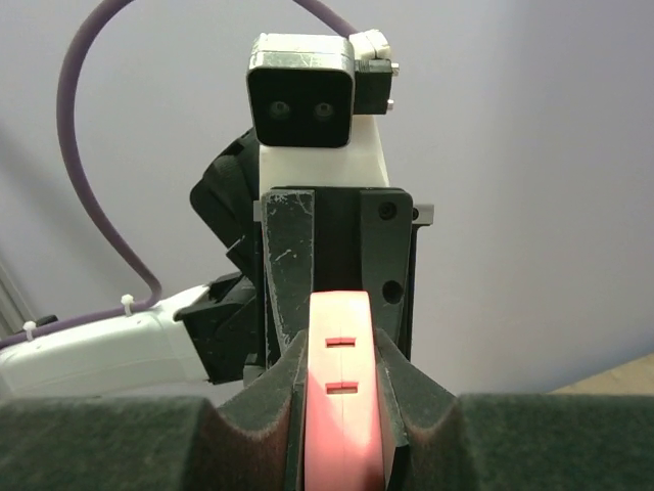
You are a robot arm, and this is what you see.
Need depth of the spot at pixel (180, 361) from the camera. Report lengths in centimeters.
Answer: ~31.0cm
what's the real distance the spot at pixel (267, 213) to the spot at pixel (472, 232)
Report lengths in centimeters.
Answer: ~54.3cm
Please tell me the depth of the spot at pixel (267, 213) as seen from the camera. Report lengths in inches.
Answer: ~6.9in
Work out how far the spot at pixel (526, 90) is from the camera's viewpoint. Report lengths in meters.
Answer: ~0.613m
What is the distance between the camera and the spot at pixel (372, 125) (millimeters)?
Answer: ~196mm
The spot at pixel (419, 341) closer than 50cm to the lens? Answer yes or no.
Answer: no
